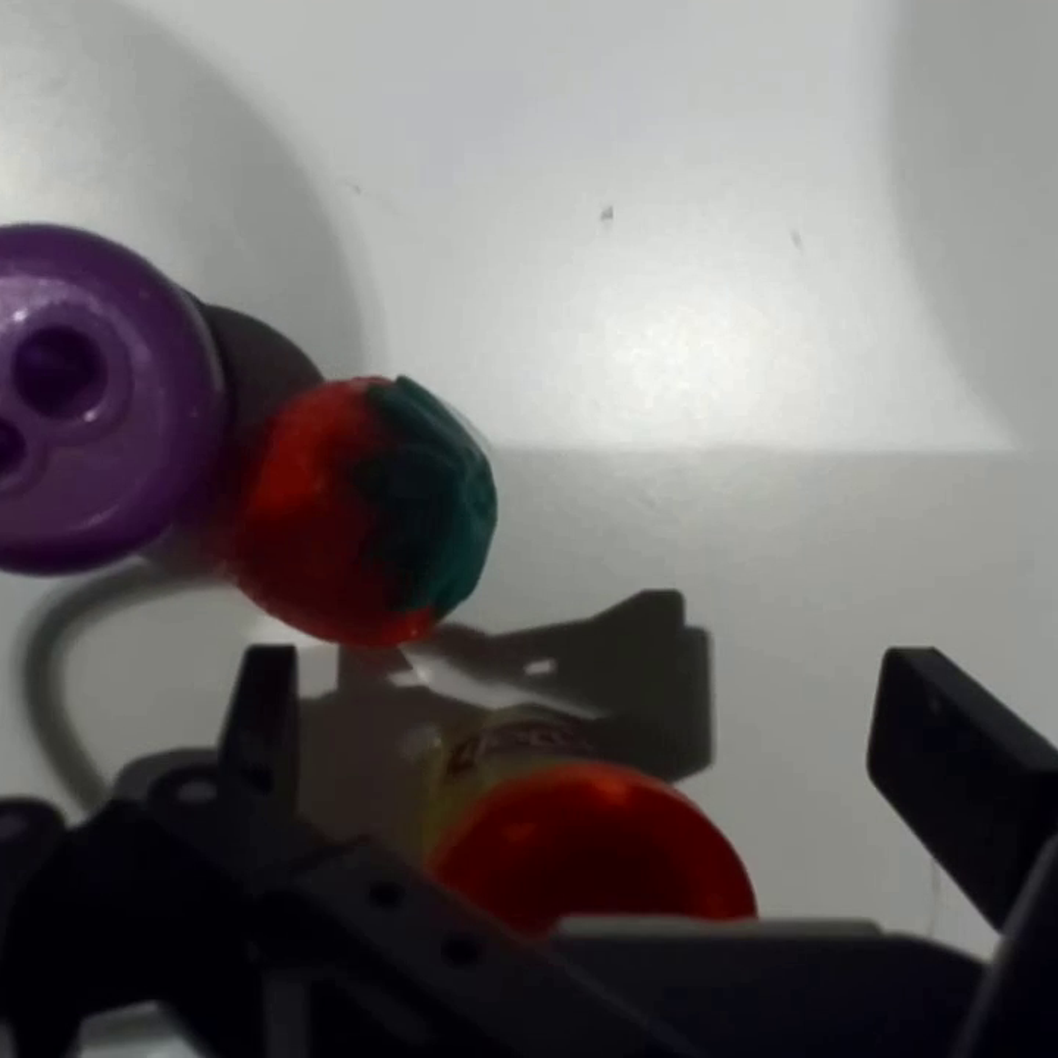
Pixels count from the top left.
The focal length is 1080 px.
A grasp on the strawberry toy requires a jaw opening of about 3.9 cm.
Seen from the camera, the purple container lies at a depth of 13.4 cm.
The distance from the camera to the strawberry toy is 15.4 cm.
